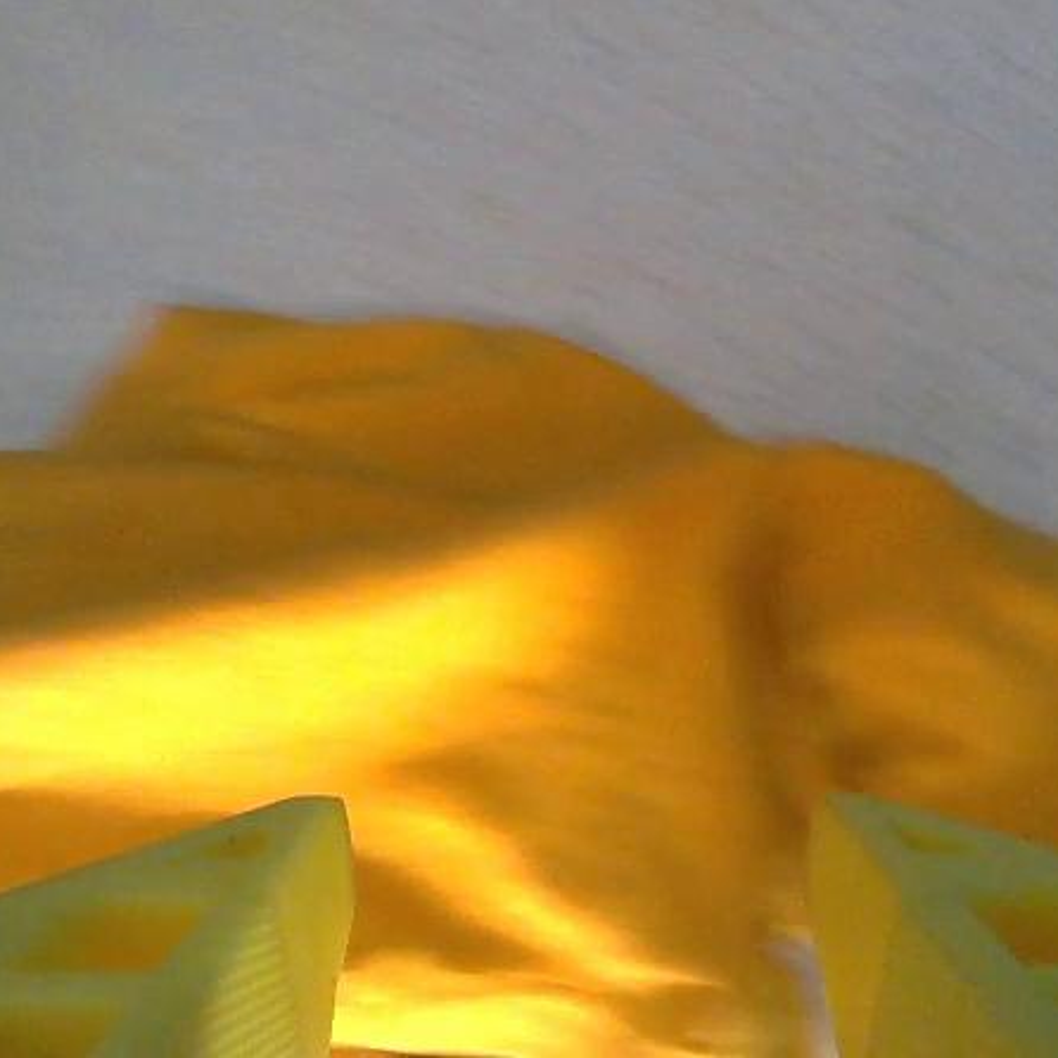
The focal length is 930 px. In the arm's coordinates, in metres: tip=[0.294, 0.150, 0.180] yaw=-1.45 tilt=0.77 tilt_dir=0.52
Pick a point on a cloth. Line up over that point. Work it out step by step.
Cloth: at (292, 477)
Where the gripper would land: (791, 767)
Gap right in the image ≈ -0.152 m
Gap up in the image ≈ 0.089 m
Image right, in the arm's axes = (cos(yaw), sin(yaw)) = (cos(-1.45), sin(-1.45)) = (0.121, -0.993)
Image up, in the arm's axes = (-sin(yaw), cos(yaw)) = (0.993, 0.121)
Move = gap right * image right + gap up * image up = -0.152 * (0.121, -0.993) + 0.089 * (0.993, 0.121) = (0.070, 0.162) m
Goal = tip + move = (0.294, 0.150) + (0.070, 0.162) = (0.364, 0.312) m
Distance to move = sqrt(0.070^2 + 0.162^2) = 0.176 m
Lined up before moving (within 0.02 m)? 0.176 >= 0.02, so no
